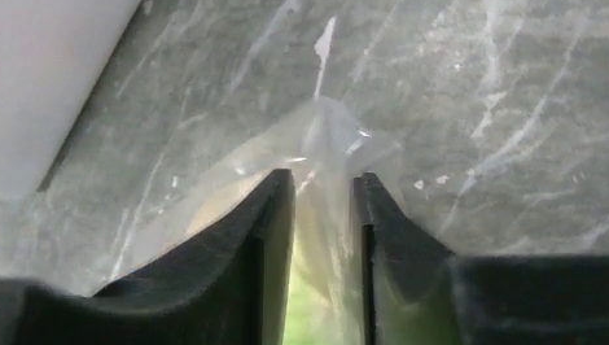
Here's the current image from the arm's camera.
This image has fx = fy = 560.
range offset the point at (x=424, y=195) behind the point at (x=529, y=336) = 20.2 cm
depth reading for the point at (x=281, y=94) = 29.8 cm
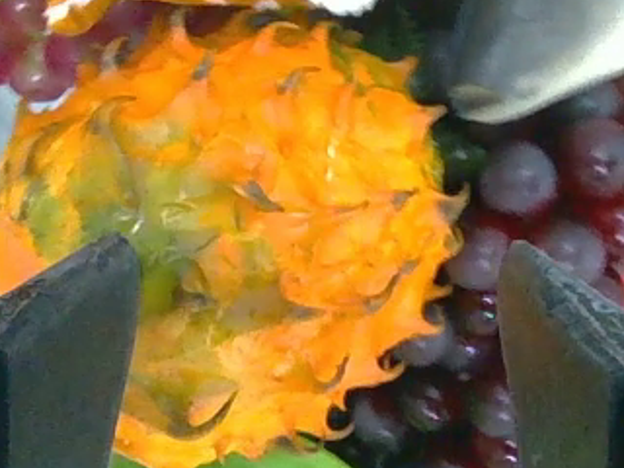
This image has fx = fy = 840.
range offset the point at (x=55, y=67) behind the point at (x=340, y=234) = 3.0 cm
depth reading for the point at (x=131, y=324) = 14.4 cm
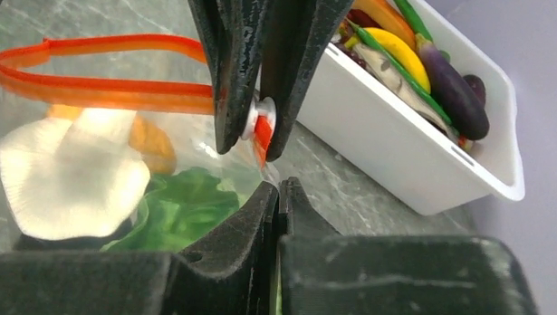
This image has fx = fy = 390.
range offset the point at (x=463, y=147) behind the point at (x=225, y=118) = 45.7 cm
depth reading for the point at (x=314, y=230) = 9.1 cm
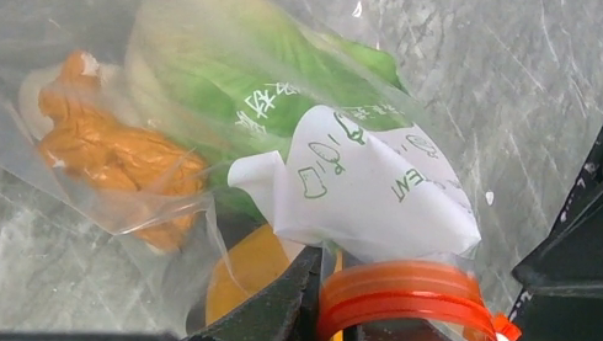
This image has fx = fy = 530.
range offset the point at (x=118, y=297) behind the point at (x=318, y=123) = 13.2 cm
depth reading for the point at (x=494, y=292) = 40.3 cm
